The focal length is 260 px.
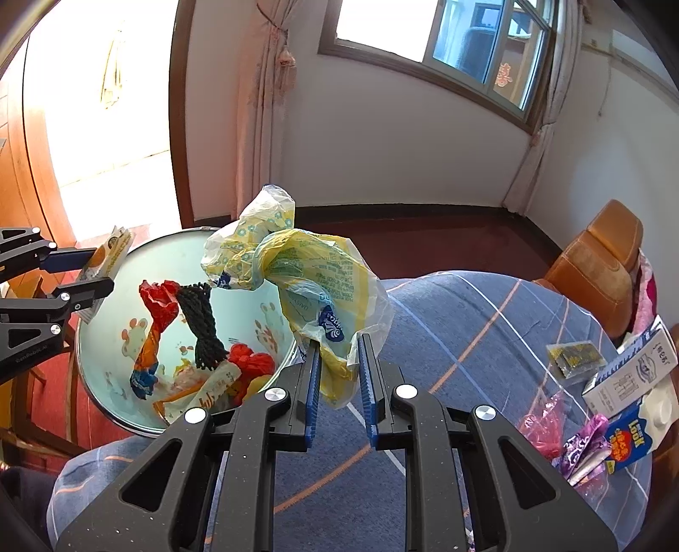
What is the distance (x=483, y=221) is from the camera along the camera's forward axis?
1.934m

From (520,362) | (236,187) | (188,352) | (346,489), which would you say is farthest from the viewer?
(236,187)

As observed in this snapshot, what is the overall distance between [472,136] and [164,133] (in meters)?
2.645

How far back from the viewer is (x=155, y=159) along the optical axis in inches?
73.73

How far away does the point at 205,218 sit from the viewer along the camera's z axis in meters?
1.083

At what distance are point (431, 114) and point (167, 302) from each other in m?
1.468

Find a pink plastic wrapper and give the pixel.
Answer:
[543,429]

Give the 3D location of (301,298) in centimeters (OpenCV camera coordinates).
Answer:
(-1.6, 1.0, 12.4)

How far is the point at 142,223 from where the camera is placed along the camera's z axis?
47.52 inches

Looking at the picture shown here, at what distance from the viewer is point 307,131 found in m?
1.006

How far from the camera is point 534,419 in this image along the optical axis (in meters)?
0.158

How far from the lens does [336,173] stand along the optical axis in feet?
4.012

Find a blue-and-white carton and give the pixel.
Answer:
[637,429]

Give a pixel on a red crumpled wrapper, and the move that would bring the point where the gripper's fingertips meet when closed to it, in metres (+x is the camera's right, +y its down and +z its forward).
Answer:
(159,297), offset (-0.190, -0.016, 0.105)

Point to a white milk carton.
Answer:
(632,374)

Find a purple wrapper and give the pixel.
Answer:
[580,448]

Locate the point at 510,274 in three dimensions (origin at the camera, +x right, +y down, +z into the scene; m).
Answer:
(1.172, -0.030, 1.479)

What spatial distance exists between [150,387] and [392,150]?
139.1cm

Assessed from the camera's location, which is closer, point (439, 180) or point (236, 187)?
point (236, 187)

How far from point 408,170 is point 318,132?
0.607 m

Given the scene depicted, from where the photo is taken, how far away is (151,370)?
0.218m

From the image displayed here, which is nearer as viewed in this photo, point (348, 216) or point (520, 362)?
point (520, 362)
